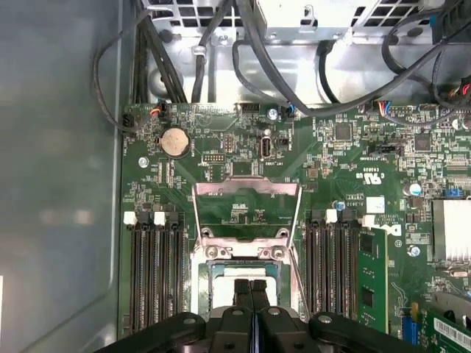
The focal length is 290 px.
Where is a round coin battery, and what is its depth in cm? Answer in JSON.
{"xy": [174, 140], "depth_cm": 20.9}
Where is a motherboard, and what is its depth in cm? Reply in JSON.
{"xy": [367, 146], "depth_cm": 21.2}
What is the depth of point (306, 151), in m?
0.213
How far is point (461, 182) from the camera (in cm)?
20.9
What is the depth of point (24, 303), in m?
0.120
